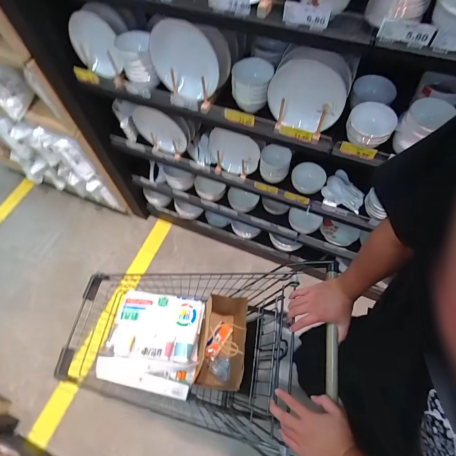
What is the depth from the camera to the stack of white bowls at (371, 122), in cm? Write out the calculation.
Edges: (345, 125), (397, 125)
True size across the view ≈ 14.3 cm
Size in pixels = 397 − 345 = 52 px
Focal length ≈ 290 px
Depth = focal length × true size ÷ size in pixels = 290 × 14.3 ÷ 52 = 79.8 cm
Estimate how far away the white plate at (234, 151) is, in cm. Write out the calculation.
Edges: (208, 150), (260, 150)
True size across the view ≈ 19.6 cm
Size in pixels = 260 − 208 = 52 px
Depth = focal length × true size ÷ size in pixels = 290 × 19.6 ÷ 52 = 109.3 cm
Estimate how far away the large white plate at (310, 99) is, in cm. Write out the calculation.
Edges: (267, 96), (346, 96)
True size across the view ≈ 22.0 cm
Size in pixels = 346 − 267 = 79 px
Depth = focal length × true size ÷ size in pixels = 290 × 22.0 ÷ 79 = 80.8 cm
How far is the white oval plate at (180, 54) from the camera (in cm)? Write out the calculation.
Edges: (185, 20), (185, 97)
True size across the view ≈ 22.0 cm
Size in pixels = 97 − 20 = 77 px
Depth = focal length × true size ÷ size in pixels = 290 × 22.0 ÷ 77 = 82.9 cm
